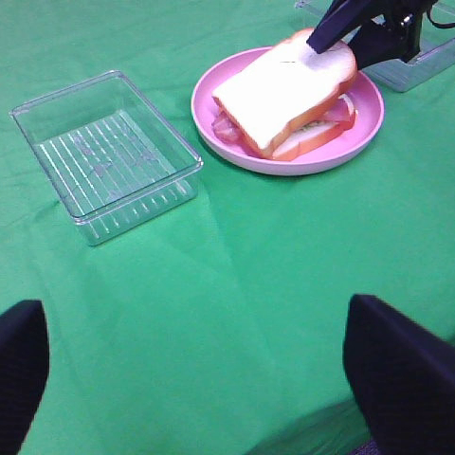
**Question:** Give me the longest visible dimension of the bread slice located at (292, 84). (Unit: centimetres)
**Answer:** 13.3

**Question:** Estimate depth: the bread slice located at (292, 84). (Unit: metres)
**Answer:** 0.485

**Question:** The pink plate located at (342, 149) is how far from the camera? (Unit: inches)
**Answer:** 19.8

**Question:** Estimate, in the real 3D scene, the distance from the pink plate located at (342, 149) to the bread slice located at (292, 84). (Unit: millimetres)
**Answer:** 88

